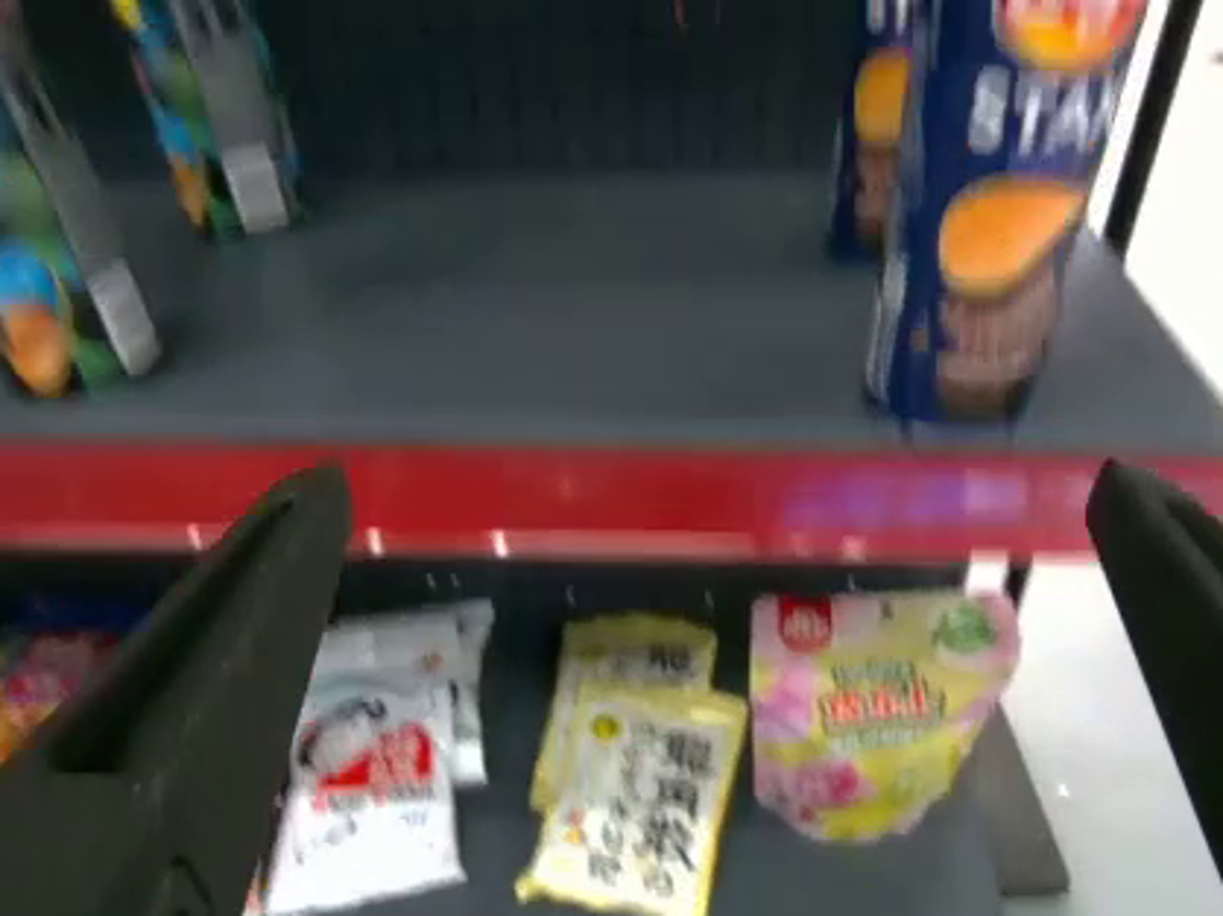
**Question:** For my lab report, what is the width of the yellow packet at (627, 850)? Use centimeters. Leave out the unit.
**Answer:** 12.2

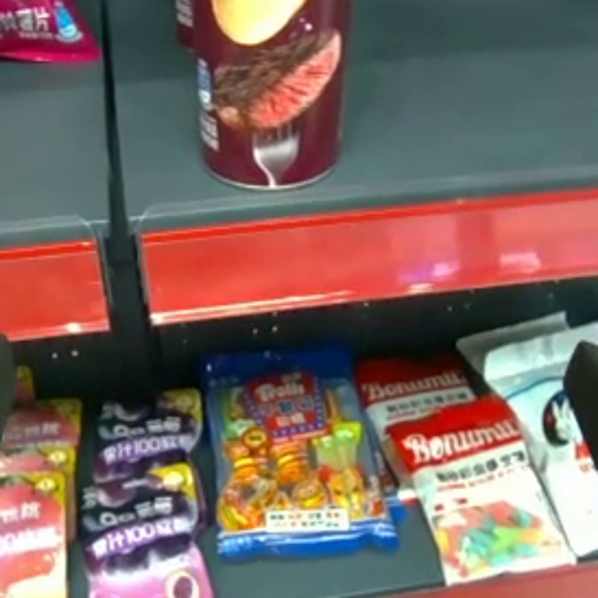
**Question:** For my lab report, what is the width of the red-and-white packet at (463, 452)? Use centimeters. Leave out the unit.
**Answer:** 10.8

